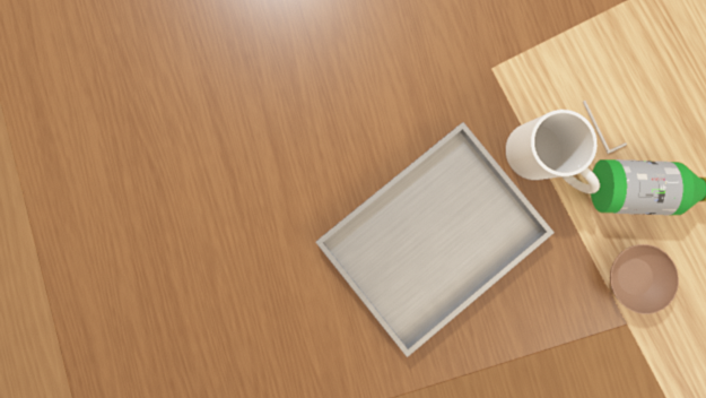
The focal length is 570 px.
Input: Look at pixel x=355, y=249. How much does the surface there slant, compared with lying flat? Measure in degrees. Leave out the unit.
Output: 0
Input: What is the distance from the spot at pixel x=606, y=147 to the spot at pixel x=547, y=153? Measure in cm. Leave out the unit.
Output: 7.5
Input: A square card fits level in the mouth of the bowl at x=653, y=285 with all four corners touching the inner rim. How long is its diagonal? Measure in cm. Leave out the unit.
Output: 8.0
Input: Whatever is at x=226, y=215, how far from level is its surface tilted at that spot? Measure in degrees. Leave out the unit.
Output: 0
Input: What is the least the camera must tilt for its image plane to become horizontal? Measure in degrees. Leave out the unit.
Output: 1
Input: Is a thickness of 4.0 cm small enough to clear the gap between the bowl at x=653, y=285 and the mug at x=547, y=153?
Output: Yes.
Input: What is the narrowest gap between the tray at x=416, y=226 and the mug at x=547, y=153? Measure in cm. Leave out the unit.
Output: 1.7
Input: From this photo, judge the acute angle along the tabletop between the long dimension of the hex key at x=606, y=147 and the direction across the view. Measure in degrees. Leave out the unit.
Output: 65
